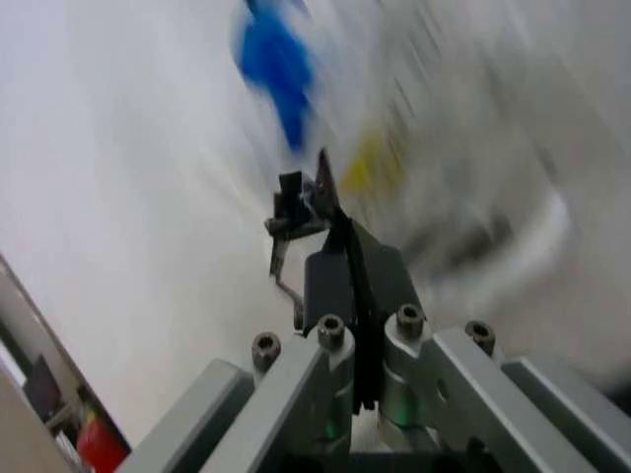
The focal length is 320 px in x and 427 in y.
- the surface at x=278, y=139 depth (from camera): 39.8cm
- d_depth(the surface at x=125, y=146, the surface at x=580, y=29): 23.0cm
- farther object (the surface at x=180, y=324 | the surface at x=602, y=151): The surface at x=180, y=324
